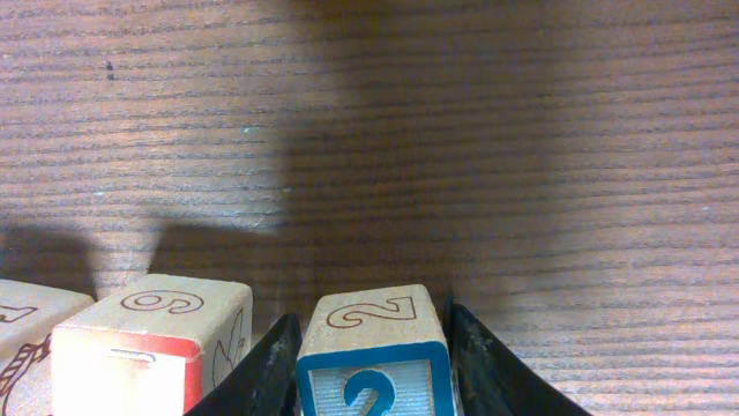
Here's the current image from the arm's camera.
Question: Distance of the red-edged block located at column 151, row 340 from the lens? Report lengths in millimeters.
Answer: 72 mm.

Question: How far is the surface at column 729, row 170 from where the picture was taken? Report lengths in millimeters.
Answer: 93 mm.

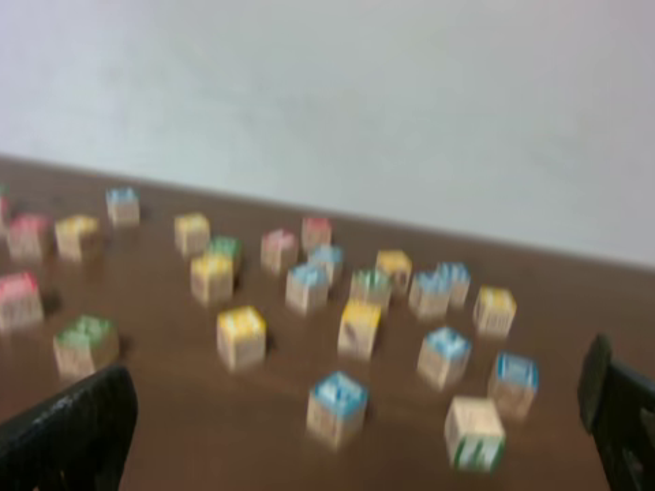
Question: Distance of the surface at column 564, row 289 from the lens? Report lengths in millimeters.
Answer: 519 mm.

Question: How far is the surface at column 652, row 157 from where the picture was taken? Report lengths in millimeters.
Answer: 535 mm.

